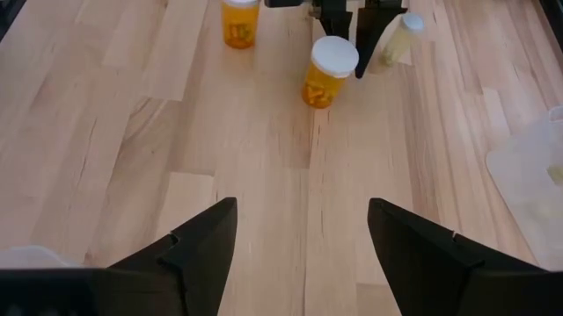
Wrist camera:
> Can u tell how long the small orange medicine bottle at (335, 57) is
7.5 centimeters.
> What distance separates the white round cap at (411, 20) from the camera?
31.3 centimeters.
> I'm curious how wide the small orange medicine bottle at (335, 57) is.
3.7 centimeters.
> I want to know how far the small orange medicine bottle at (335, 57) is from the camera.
27.1 centimeters.
